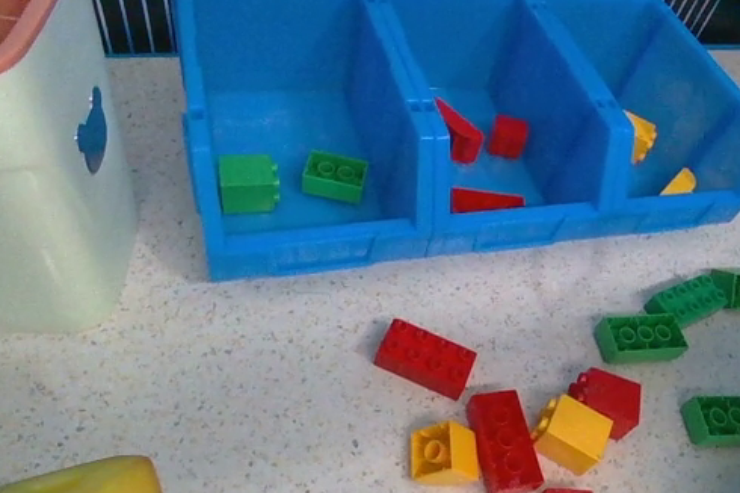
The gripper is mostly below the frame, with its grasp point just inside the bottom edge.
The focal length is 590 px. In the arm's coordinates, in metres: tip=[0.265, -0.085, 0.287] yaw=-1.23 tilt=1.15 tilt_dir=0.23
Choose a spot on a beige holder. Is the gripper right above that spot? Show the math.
Beige holder: pixel (26, 170)
Where the gripper would land: below the image
Error right in the image ≈ -0.169 m
Error up in the image ≈ 0.170 m
Image right, in the arm's axes = (cos(yaw), sin(yaw)) = (cos(-1.23), sin(-1.23)) = (0.334, -0.942)
Image up, in the arm's axes = (-sin(yaw), cos(yaw)) = (0.942, 0.334)
Move = error right · image right + error up · image up = -0.169 · (0.334, -0.942) + 0.170 · (0.942, 0.334) = (0.104, 0.216) m
Target = tip + move = (0.265, -0.085) + (0.104, 0.216) = (0.369, 0.131) m
Length of the move = √(0.104² + 0.216²) = 0.240 m
Lined up (within 0.02 m)? 0.240 ≥ 0.02, so no
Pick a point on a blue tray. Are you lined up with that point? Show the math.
Blue tray: pixel (322, 244)
Where the gripper would land: below the image
Error right in the image ≈ -0.036 m
Error up in the image ≈ 0.228 m
Image right, in the arm's axes = (cos(yaw), sin(yaw)) = (cos(-1.23), sin(-1.23)) = (0.334, -0.942)
Image up, in the arm's axes = (-sin(yaw), cos(yaw)) = (0.942, 0.334)
Move = error right · image right + error up · image up = -0.036 · (0.334, -0.942) + 0.228 · (0.942, 0.334) = (0.203, 0.110) m
Target = tip + move = (0.265, -0.085) + (0.203, 0.110) = (0.468, 0.025) m
Length of the move = √(0.203² + 0.110²) = 0.231 m
Lined up (within 0.02 m)? 0.231 ≥ 0.02, so no
